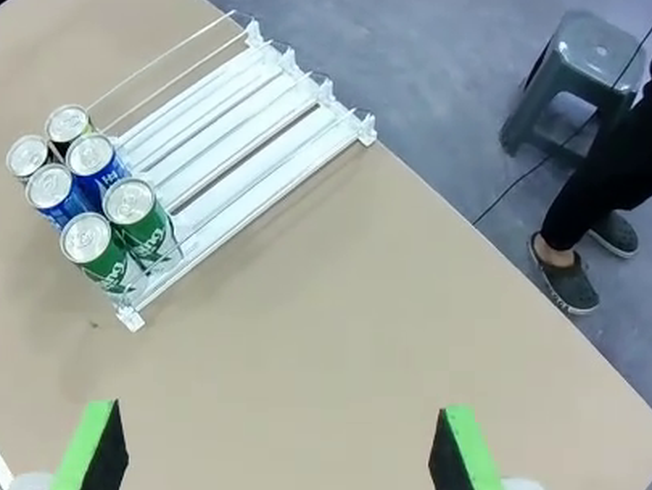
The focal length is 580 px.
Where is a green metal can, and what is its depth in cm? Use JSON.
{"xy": [134, 210], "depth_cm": 54.5}
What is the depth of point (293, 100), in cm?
73.8
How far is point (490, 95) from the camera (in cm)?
177.1
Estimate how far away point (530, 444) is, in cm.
55.5
